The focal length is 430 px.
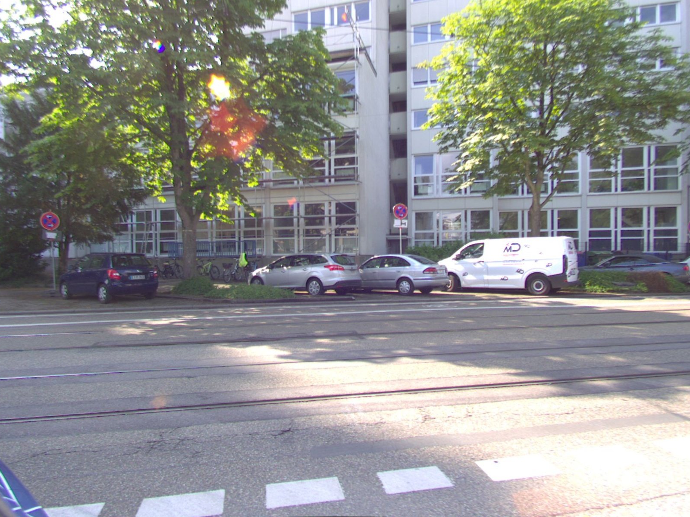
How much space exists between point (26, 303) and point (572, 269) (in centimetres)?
1838

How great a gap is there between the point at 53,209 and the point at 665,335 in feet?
61.9

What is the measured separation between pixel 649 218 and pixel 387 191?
57.2ft

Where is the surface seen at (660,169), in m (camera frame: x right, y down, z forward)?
(19.27, -5.26, 26.54)

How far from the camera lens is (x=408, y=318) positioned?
8.97 metres

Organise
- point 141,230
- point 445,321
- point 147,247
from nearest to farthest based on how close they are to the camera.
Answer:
point 445,321
point 147,247
point 141,230

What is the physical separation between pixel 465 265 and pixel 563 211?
15959 millimetres

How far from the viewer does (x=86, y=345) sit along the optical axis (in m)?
7.36

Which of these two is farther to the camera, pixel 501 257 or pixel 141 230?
pixel 141 230

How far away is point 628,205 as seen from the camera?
2699 centimetres

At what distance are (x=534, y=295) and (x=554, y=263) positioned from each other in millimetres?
1452

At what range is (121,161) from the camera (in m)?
15.7

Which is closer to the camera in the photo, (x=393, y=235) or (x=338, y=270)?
(x=338, y=270)

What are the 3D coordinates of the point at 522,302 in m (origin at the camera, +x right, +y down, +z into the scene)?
(4.61, 1.12, 11.28)

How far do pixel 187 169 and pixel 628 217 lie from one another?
26.2 metres

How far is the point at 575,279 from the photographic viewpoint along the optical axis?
44.4 feet

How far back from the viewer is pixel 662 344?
6.06 meters

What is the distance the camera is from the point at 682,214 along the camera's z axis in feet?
89.4

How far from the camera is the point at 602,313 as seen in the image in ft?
29.2

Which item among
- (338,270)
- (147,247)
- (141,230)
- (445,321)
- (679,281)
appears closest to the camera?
(445,321)

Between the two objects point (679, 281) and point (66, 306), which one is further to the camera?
point (679, 281)

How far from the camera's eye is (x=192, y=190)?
47.5ft

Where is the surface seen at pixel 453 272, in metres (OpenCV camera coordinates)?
(3.58, 0.47, 14.29)
